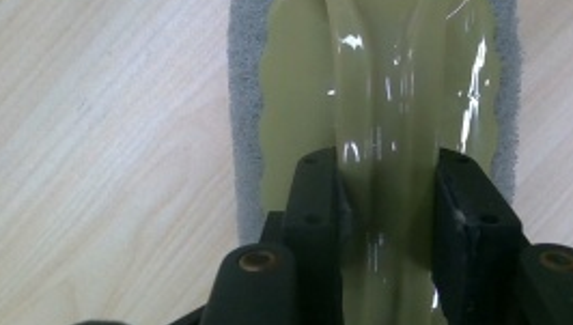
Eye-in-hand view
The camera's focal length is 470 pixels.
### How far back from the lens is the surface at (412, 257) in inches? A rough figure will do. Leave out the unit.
4

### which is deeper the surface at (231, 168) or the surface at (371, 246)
surface at (231, 168)

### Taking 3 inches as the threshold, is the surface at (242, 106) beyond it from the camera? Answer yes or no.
yes

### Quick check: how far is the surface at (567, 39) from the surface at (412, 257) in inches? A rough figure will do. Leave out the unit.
8

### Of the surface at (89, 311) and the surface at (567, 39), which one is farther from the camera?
surface at (89, 311)

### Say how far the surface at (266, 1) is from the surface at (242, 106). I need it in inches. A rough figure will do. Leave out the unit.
1

